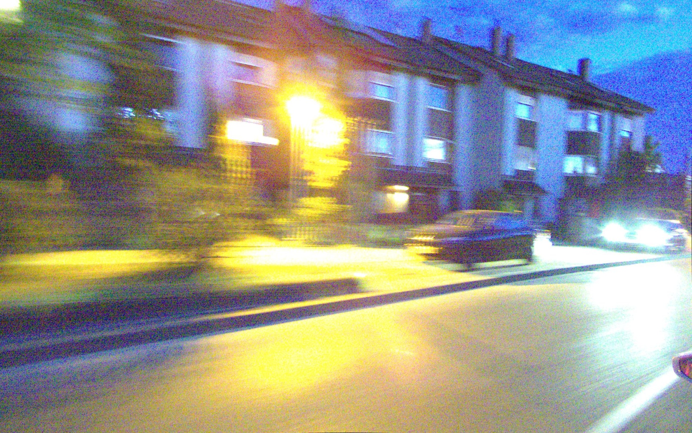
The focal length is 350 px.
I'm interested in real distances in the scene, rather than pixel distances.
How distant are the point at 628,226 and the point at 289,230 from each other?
1634 centimetres

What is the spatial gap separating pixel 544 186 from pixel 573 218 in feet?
10.4

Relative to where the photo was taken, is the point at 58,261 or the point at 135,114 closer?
the point at 58,261

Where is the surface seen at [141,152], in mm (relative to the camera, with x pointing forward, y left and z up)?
(8838, 5150, 1598)

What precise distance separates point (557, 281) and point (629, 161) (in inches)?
642

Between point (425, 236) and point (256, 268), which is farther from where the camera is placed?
point (425, 236)

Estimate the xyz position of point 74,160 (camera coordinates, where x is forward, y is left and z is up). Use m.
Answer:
(7.88, 6.08, 1.25)

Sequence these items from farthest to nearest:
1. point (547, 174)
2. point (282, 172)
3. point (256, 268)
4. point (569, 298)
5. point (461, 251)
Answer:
1. point (547, 174)
2. point (282, 172)
3. point (461, 251)
4. point (569, 298)
5. point (256, 268)

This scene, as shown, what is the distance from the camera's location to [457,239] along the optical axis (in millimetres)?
8513

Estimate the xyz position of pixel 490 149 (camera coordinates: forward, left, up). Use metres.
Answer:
(19.28, -7.70, 3.62)

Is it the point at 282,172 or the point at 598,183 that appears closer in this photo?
the point at 282,172

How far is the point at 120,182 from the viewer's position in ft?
29.2

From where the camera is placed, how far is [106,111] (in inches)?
350

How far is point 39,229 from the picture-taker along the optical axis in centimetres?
502

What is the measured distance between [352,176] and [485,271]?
5224 millimetres

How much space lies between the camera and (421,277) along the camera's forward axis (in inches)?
291

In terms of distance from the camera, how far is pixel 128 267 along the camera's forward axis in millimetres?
5737

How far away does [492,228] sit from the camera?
8965 millimetres

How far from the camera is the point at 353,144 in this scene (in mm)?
11890

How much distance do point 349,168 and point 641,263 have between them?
1073cm

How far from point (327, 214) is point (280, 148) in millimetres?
3859

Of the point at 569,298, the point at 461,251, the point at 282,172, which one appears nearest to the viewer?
the point at 569,298

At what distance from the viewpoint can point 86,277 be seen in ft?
15.5
